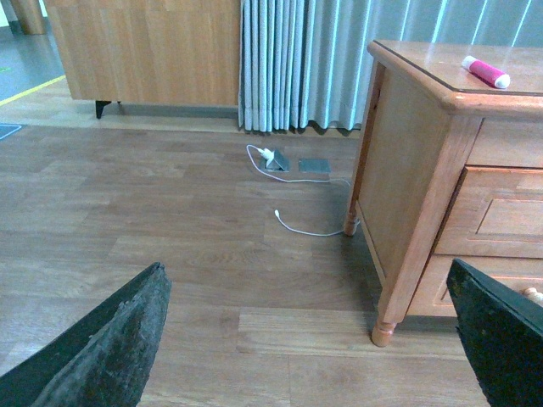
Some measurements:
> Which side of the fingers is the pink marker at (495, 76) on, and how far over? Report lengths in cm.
25.4cm right, approximately.
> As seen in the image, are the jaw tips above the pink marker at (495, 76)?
No.
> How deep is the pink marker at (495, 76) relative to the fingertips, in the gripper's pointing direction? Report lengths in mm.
About 339mm along the axis.
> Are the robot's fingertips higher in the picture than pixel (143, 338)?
Yes.
